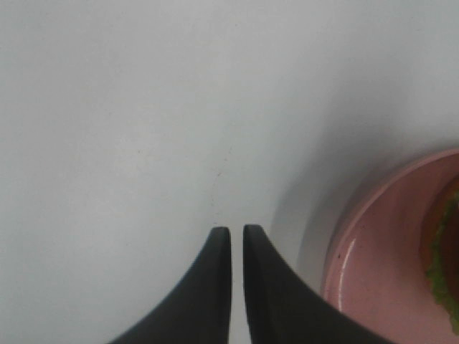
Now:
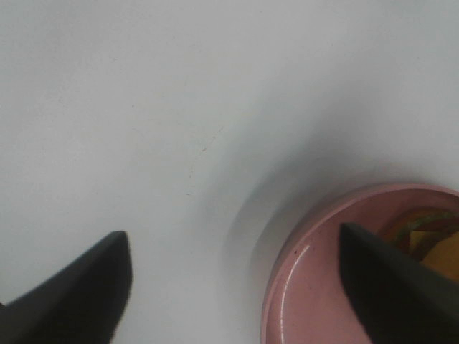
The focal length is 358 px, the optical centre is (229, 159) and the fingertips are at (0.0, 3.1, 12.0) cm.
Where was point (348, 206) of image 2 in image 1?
[381, 194]
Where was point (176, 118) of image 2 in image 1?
[184, 150]
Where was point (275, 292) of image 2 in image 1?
[329, 302]
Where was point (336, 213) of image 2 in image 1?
[371, 204]
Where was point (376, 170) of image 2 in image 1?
[406, 145]
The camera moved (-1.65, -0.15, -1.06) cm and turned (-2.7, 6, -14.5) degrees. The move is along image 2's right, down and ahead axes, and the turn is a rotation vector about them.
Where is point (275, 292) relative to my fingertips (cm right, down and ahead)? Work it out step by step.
Match in image 1: (329, 302)
Lens distortion: small
With the camera's turn undone = (329, 302) rotated by (2.7, -6, 14.5) degrees = (253, 296)
Disparity in x = 253 - 275 = -22 px
Pixels from centre = 253 - 229 = 24 px
Depth = (focal length * move right - pixels from centre * move ahead) / disparity = (358 * (-1.65) - 24 * (-1.06)) / (-22) = (-590.7 - (-25.44)) / (-22) = -565.26 / (-22) = 25.7 cm
Right of the camera = (x - centre x) * depth / focal length = (275 - 229) * 25.7 / 358 = 3.3 cm
Down from the camera = (y - centre y) * depth / focal length = (292 - 159) * 25.7 / 358 = 9.5 cm
Offset = (right, down, depth) - fingertips = (3.3, 9.5, 25.7) - (0.0, 3.1, 12.0) = (3.3, 6.4, 13.7) cm
Between the fingers? no
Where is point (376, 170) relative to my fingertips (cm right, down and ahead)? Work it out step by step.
Match in image 1: (406, 145)
Lens distortion: small, but the shift is too small to rely on once the turn is undone
Estimated depth ≈ 27.2 cm
Right of the camera = (x - centre x) * depth / focal length = (376 - 229) * 27.2 / 358 = 11.2 cm
Down from the camera = (y - centre y) * depth / focal length = (170 - 159) * 27.2 / 358 = 0.8 cm
Offset = (right, down, depth) - fingertips = (11.2, 0.8, 27.2) - (0.0, 3.1, 12.0) = (11.2, -2.3, 15.2) cm
Between the fingers? no
